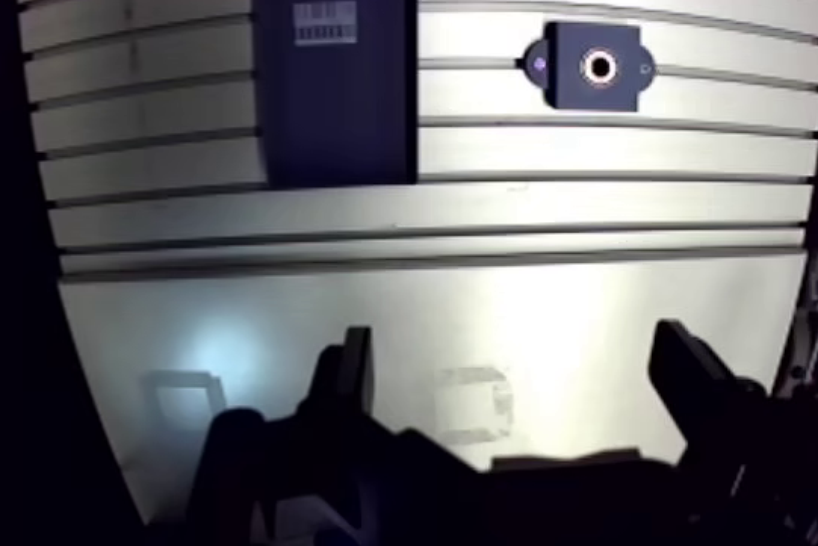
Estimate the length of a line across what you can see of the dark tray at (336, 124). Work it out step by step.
Physical size ≈ 13.0 cm
Opposite edges: (256, 84), (416, 84)
Size in the image = 416 - 256 = 160 px
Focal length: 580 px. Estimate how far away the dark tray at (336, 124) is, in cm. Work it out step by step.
Distance from the camera = focal length × physical size / size in the image = 580 × 13.0 / 160 = 47.1 cm
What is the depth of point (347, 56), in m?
0.451
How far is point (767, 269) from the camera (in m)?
0.535
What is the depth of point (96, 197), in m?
0.498
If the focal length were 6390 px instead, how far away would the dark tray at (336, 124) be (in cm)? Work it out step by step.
Distance from the camera = focal length × physical size / size in the image = 6390 × 13.0 / 160 = 519.2 cm
